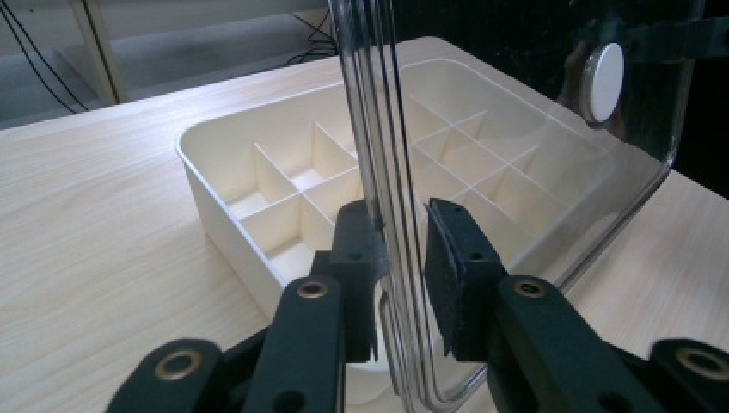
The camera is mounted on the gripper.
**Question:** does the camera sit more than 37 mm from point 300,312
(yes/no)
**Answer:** Yes.

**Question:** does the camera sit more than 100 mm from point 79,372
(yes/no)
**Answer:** Yes.

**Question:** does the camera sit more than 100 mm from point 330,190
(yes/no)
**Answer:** Yes.

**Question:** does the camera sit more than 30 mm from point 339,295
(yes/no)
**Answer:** Yes.

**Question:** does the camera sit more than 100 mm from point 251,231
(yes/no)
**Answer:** Yes.

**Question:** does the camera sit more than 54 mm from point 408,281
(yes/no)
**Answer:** Yes.

